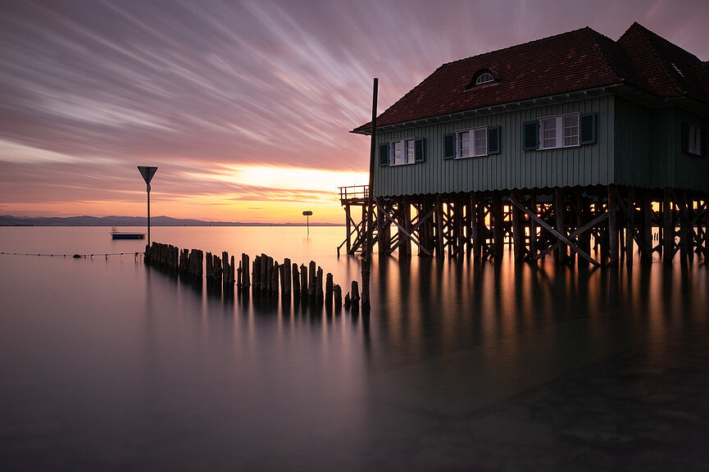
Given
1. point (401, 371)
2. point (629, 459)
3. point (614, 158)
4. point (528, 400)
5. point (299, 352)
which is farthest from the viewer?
point (614, 158)

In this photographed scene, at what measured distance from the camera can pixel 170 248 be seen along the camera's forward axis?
26.4m

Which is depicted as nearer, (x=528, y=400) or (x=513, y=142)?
(x=528, y=400)

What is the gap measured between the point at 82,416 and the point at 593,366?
6286mm

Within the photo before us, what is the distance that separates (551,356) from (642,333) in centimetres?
243

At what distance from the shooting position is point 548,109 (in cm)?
2080

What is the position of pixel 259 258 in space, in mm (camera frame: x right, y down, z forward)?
(-2732, 642, 16146)

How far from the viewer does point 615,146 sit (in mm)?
18965

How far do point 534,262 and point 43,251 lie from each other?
122ft

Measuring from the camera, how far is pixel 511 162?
71.9ft

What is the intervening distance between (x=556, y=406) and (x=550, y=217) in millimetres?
22583

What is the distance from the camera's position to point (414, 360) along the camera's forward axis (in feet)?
26.3

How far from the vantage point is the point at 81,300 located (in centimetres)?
1663

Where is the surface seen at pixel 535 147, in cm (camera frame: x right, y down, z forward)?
(702, -345, 2104)

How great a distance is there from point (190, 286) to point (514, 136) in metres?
13.5

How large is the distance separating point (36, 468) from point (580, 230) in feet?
64.7

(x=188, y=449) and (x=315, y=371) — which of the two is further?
(x=315, y=371)

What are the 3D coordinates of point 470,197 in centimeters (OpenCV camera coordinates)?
(506, -167, 2393)

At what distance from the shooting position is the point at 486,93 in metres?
23.4

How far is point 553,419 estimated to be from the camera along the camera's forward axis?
543 centimetres

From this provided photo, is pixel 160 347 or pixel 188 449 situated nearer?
pixel 188 449

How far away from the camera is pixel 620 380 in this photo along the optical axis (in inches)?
263

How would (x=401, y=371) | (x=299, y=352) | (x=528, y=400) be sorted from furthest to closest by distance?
(x=299, y=352), (x=401, y=371), (x=528, y=400)
